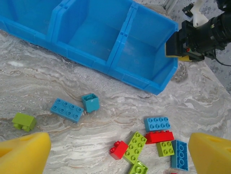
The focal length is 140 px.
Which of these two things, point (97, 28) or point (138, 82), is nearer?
point (138, 82)

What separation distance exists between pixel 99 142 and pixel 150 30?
0.39 m

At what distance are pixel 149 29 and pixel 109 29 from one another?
0.14 meters

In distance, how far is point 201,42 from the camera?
0.950ft

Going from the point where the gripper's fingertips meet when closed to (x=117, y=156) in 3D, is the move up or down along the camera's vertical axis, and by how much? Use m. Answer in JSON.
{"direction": "down", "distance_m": 0.104}

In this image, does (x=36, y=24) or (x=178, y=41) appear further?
(x=36, y=24)

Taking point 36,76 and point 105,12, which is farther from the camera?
point 105,12

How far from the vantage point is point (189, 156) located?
1.195 feet

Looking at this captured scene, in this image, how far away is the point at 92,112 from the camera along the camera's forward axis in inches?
13.46

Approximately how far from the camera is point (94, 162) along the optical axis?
0.29m

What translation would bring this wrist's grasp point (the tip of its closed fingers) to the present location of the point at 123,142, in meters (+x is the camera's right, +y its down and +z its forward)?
(0.012, 0.081, 0.205)

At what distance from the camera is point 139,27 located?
1.591ft

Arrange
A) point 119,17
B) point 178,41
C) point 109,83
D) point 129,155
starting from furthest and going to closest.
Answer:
point 119,17, point 109,83, point 178,41, point 129,155

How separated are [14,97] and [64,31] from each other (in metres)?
0.19

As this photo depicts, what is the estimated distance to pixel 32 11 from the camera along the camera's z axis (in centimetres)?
41.6

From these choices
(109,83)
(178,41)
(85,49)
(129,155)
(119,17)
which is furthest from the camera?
(119,17)

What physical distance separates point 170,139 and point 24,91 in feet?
1.16

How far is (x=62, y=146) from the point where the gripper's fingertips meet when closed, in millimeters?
239

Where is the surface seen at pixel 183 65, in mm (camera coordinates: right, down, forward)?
(255, -84, 542)

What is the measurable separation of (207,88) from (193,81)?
0.217 feet

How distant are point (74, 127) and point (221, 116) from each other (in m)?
0.47

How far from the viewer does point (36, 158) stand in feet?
0.26

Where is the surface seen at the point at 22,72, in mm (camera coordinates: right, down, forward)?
(-227, -36, 334)

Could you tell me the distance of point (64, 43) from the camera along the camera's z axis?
34.3 centimetres

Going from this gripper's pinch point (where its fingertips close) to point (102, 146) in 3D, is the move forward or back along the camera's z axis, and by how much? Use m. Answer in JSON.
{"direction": "forward", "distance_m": 0.217}

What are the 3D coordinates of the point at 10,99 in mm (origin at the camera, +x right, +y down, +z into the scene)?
(-227, 25, 298)

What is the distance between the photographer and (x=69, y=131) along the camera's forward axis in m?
0.30
